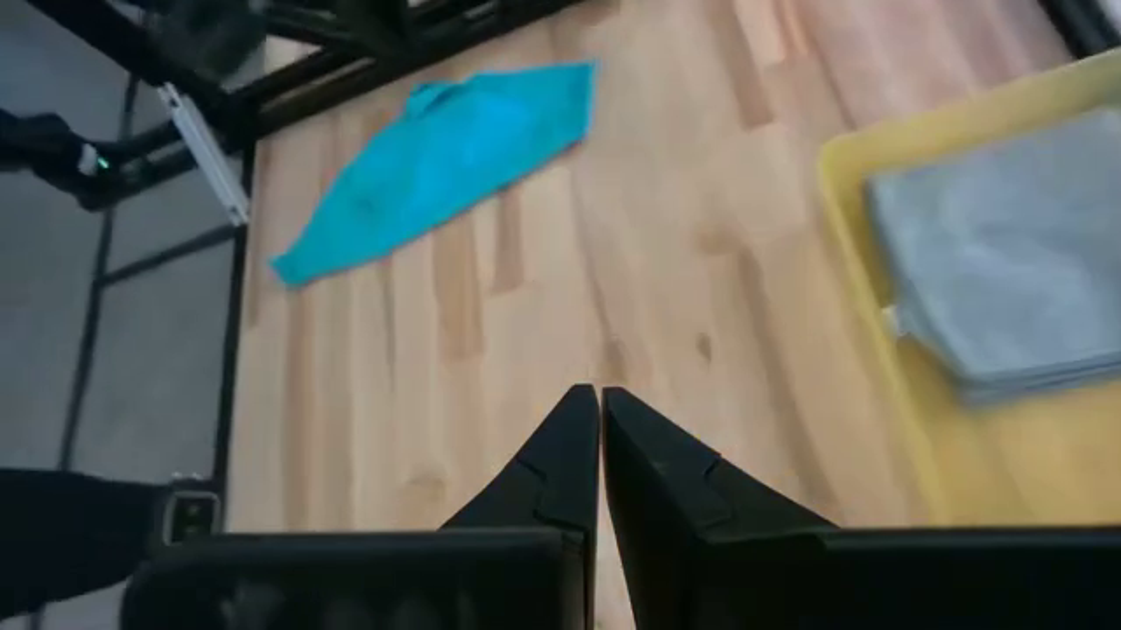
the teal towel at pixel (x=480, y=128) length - 31.6 centimetres
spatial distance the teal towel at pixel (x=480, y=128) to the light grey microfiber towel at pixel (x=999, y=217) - 40.5 centimetres
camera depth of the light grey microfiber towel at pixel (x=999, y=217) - 34.6 centimetres
